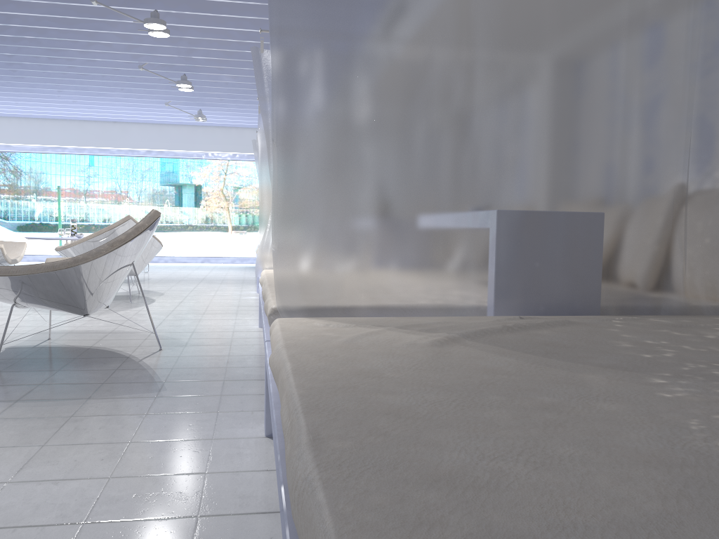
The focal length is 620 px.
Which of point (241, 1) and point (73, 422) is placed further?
point (241, 1)

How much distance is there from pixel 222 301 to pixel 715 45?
4.35 metres

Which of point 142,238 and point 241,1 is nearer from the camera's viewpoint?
point 142,238

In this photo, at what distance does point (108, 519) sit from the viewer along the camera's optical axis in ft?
4.65

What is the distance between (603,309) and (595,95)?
76 centimetres

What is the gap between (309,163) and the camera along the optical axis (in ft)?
6.69

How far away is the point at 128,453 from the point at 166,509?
16.6 inches

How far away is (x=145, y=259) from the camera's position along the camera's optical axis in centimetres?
569

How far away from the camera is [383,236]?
2066 mm

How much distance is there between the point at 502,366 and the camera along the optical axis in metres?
1.26

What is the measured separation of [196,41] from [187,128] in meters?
4.97

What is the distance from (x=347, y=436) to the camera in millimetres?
817

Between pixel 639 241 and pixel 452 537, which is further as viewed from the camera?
pixel 639 241

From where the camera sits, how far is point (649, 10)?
2.20m

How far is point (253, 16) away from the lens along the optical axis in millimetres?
5287

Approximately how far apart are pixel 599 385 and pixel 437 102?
1.26 metres

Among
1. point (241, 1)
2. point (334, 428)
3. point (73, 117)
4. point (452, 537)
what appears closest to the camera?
point (452, 537)

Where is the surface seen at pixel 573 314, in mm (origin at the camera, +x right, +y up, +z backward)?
(759, -161, -2212)

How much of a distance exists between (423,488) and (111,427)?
5.57ft

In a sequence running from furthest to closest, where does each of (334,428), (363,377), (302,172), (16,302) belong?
(16,302) → (302,172) → (363,377) → (334,428)

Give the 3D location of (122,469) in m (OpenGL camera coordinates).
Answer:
(-0.65, -0.55, -1.71)

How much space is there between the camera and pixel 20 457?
5.86 ft

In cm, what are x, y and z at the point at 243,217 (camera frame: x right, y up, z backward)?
(-241, 109, -1299)
